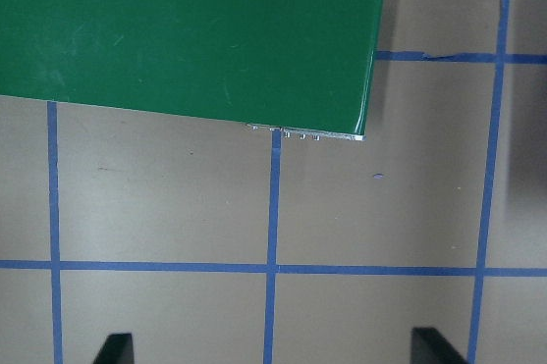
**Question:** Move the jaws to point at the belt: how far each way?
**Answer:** Left 3.8 inches / up 6.6 inches

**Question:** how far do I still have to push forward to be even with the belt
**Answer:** 10.8 inches

